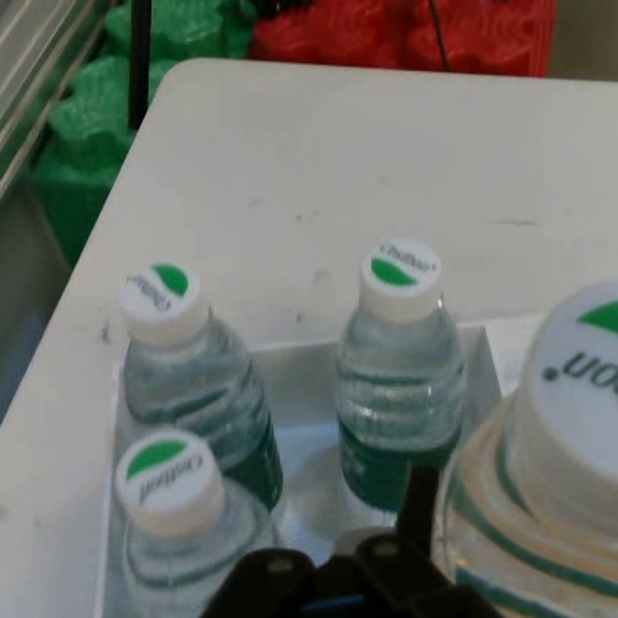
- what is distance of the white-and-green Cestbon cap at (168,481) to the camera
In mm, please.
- 286 mm.
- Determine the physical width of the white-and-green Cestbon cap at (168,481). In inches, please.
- 1.2 in.
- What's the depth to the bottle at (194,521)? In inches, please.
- 11.4 in.
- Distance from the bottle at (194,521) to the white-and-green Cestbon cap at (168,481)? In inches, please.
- 0.6 in.
